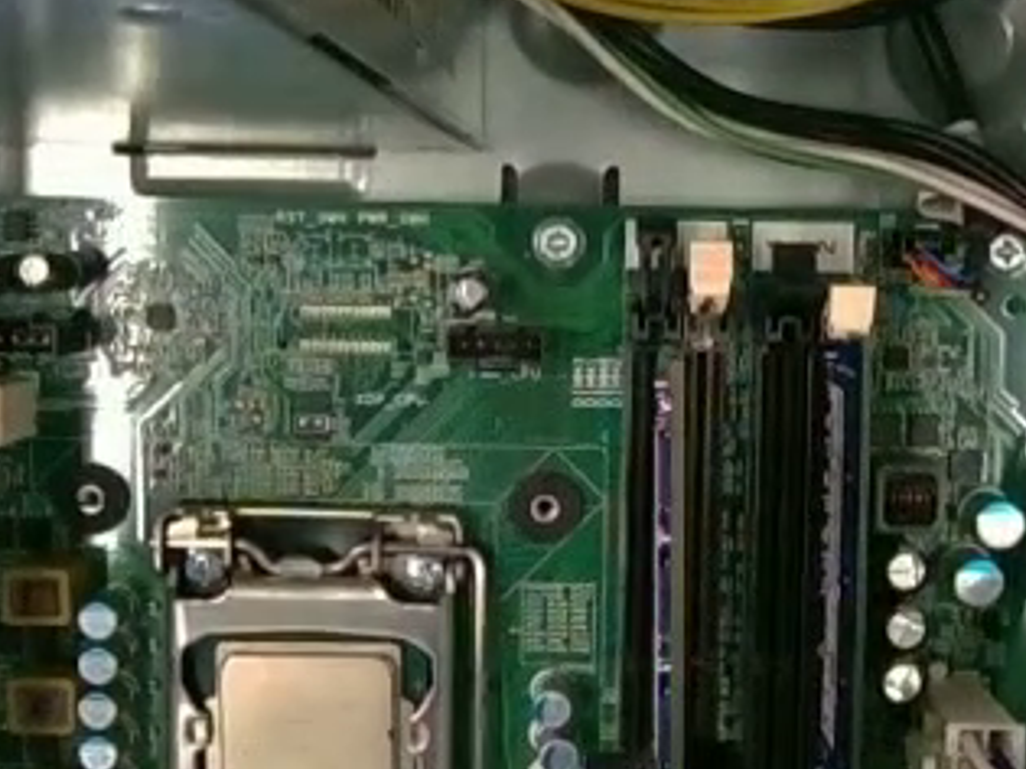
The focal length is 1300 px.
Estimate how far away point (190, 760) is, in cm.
20.8
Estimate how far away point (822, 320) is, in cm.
19.6
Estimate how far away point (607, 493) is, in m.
0.211
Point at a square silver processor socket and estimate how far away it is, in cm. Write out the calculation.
Location: (307, 757)
Edges: (213, 741), (402, 741)
Span in pixels = 402 - 213 = 189 px
Actual span ≈ 3.1 cm
Distance = focal length · actual span / span in pixels = 1300 · 3.1 / 189 = 21.3 cm
